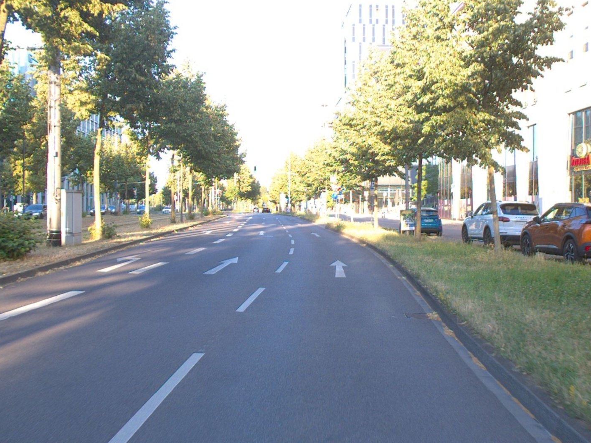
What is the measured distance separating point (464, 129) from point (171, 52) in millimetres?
13290

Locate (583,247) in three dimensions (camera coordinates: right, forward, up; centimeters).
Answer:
(663, 1539, -57)

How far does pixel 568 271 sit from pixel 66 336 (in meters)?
9.09

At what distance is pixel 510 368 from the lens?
6.29 metres

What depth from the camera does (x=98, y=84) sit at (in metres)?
24.6

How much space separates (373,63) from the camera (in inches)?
1383

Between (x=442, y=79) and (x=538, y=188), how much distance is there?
34.4 meters

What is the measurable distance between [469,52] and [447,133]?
241 cm

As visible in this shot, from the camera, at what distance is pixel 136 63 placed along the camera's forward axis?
23993 mm

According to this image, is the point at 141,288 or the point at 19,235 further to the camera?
the point at 19,235

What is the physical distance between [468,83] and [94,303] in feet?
29.2

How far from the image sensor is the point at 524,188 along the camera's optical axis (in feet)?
161

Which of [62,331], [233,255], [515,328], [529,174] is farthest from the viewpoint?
[529,174]

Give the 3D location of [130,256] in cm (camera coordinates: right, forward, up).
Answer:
(-475, 1979, -95)

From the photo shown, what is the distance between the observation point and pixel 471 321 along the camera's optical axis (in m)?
8.65

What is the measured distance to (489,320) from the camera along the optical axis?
8.32 metres

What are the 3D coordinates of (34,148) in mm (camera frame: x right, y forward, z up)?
(-20183, 53270, 5430)

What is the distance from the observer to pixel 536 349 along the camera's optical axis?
20.9ft

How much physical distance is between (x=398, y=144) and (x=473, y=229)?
14.2 feet

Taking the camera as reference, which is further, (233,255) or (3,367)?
(233,255)

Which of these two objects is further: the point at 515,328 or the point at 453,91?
the point at 453,91

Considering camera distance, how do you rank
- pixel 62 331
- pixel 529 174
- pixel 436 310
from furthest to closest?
pixel 529 174
pixel 436 310
pixel 62 331

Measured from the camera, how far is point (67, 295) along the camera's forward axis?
1141cm
